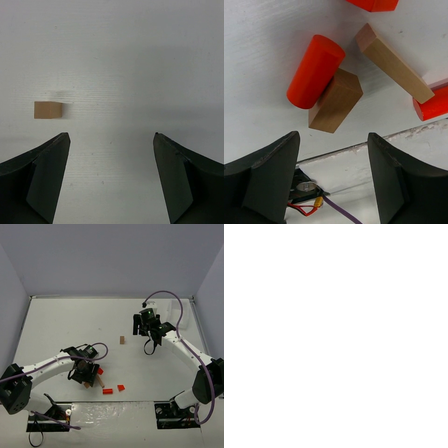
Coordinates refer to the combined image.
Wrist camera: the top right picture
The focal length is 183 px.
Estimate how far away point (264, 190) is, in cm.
8.3
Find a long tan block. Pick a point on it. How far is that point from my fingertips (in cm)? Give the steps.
Where the fingertips would meet: at (333, 135), depth ≈ 14.9 cm
Long tan block: at (394, 63), depth ≈ 12.0 cm
Forward = object depth - fingertip depth = 12.0 - 14.9 = -2.9 cm
Right of the fingertips ≈ 4.2 cm
Down from the fingertips ≈ -5.1 cm
Distance = sqrt(forward^2 + right^2 + down^2) = sqrt((-2.9)^2 + 4.2^2 + (-5.1)^2) = 7.2 cm
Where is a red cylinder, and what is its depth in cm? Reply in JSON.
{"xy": [315, 71], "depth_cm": 11.9}
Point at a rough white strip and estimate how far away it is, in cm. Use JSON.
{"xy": [417, 133], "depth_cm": 22.2}
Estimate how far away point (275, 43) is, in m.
0.12
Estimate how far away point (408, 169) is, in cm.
7.3
